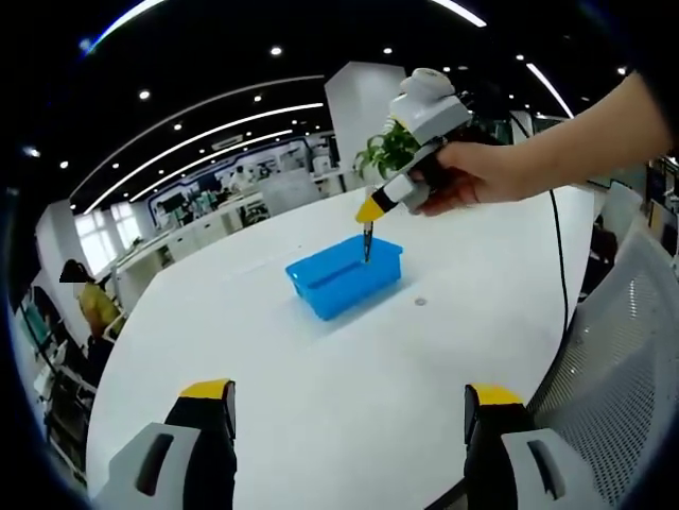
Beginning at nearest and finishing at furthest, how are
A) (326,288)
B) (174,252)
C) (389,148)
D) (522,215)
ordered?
(326,288) → (522,215) → (389,148) → (174,252)

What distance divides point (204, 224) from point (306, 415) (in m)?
2.626

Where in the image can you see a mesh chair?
(627, 360)

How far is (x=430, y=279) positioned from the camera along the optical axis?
355mm

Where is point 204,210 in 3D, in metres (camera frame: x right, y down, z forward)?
(-3.368, -1.464, 4.135)

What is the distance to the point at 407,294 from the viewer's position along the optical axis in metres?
0.335

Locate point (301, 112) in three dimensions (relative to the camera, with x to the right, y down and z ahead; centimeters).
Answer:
(-115.4, -373.2, 403.6)

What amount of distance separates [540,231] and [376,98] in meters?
2.957

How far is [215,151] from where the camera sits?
12.629ft

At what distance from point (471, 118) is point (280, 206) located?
1638 mm

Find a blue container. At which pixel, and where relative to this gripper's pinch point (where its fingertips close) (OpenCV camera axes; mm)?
(338, 284), offset (-22, -46, 190)

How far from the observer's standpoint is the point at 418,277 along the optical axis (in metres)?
0.369

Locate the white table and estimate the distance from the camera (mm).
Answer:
[245, 351], 292 mm

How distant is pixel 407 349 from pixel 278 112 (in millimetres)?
5111

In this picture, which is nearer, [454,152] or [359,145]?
[454,152]

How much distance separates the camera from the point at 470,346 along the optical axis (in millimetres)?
226

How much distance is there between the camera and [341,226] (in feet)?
2.223

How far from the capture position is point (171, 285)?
60.8 cm

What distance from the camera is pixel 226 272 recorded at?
1.869 ft

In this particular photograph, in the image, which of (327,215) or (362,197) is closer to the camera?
(327,215)
